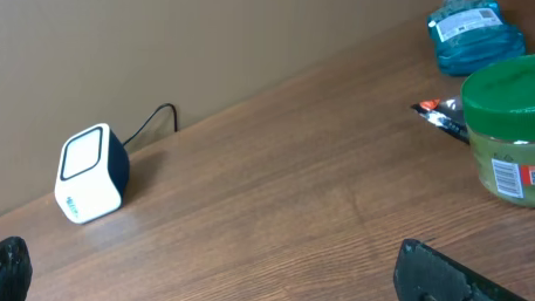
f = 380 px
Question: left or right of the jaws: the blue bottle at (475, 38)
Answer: Right, judging by the image.

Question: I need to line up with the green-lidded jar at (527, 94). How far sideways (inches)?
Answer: 7.6 in right, approximately.

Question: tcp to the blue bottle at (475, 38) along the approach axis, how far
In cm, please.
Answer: Around 33.2 cm to go.

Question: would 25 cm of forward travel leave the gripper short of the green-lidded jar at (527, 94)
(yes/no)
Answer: No

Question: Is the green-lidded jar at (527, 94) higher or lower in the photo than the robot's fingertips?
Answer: The green-lidded jar at (527, 94) is higher in the photo.

